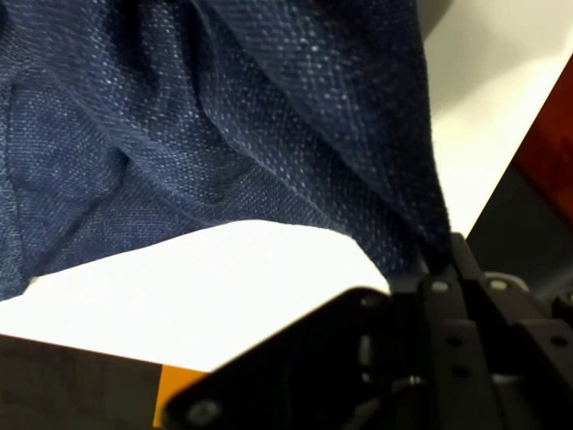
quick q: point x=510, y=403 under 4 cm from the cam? No.
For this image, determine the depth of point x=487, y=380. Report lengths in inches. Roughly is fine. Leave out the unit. 3
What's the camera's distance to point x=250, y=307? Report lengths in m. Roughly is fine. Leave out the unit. 0.53
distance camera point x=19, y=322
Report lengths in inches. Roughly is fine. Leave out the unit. 22
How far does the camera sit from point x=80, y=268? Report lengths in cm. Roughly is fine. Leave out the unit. 51
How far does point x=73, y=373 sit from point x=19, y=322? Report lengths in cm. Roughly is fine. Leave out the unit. 138
